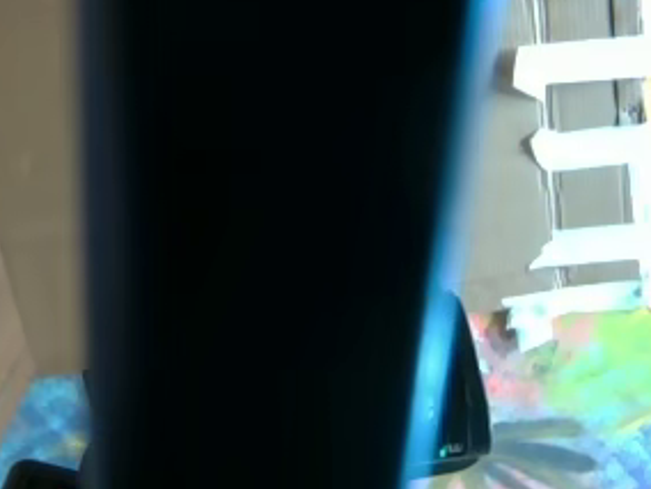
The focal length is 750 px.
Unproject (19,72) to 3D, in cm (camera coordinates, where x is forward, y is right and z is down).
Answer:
(91.5, -40.0, -22.5)

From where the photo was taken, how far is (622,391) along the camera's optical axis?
112.9cm

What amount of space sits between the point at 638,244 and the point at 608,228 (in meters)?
0.046

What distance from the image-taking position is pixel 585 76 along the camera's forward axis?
0.966 m

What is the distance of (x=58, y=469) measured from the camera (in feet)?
0.601

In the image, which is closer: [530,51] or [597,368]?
[530,51]

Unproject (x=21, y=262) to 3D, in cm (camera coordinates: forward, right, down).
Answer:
(99.5, -42.6, 2.7)

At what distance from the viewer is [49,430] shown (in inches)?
42.50

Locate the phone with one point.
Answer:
[280,196]

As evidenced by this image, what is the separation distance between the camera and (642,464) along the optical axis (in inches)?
46.22

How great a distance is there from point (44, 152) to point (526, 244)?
65.0 cm

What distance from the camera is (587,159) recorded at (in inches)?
39.54

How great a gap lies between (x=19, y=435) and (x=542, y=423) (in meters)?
0.748

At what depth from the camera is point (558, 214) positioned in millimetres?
1029

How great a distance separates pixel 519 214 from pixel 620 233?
5.18 inches

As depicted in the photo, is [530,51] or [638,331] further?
[638,331]

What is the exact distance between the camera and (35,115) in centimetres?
93.6
